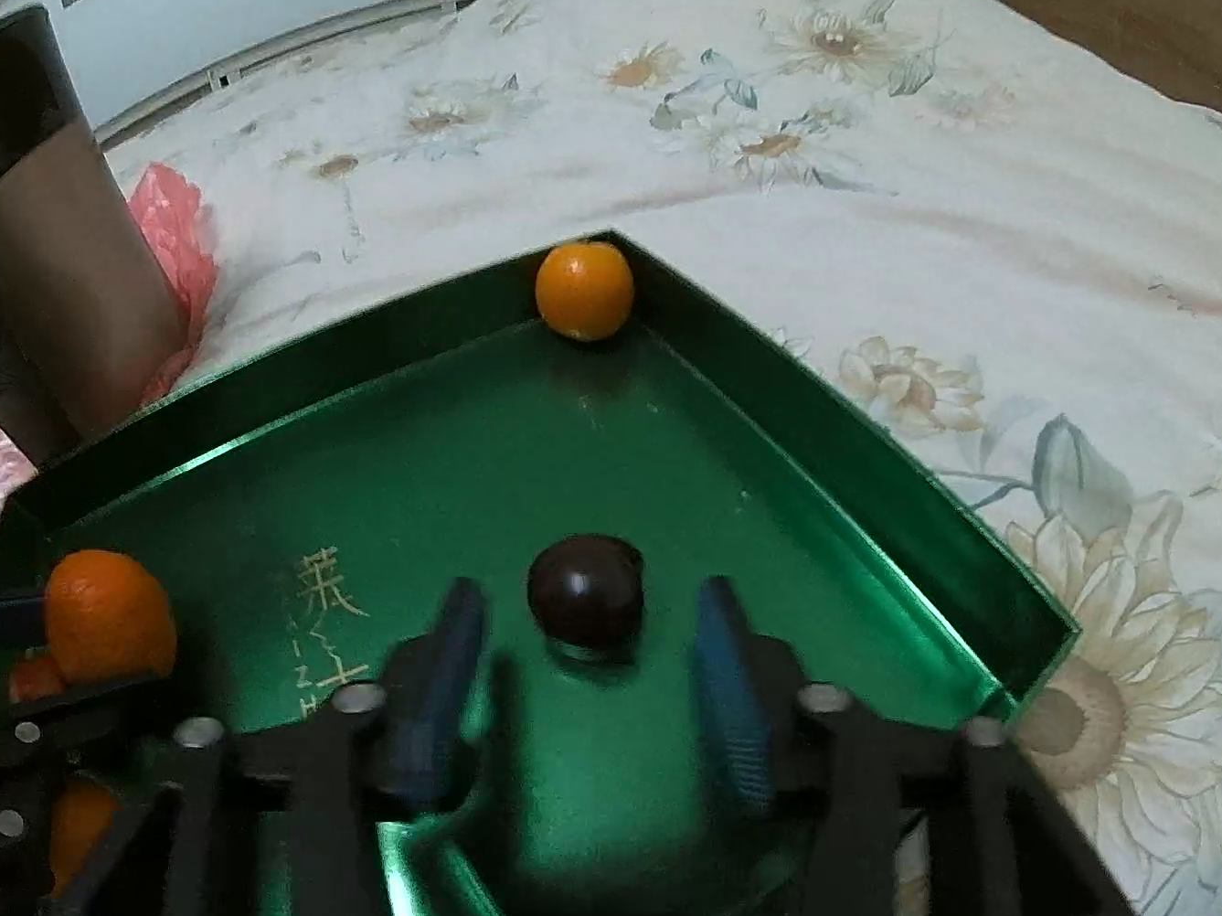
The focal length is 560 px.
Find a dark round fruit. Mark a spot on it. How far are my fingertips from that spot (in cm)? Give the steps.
Where the fingertips would meet: at (595, 600), depth: about 12.9 cm
Dark round fruit: at (585, 601), depth: about 11.9 cm
Forward = object depth - fingertip depth = 11.9 - 12.9 = -1.0 cm
Right of the fingertips: about -0.2 cm
Down from the fingertips: about -0.2 cm
Total distance = sqrt(forward^2 + right^2 + down^2) = sqrt((-1.0)^2 + (-0.2)^2 + (-0.2)^2) = 1.0 cm
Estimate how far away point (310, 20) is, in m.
1.26
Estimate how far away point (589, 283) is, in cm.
19.8
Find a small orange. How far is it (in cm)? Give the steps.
Pixel: (585, 289)
Opposite edges: (585, 241), (585, 344)
Apparent size = 344 - 241 = 103 px
Real size: about 3.9 cm
Depth = focal length * real size / apparent size = 560 * 3.9 / 103 = 21.2 cm
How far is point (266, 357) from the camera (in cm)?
18.5
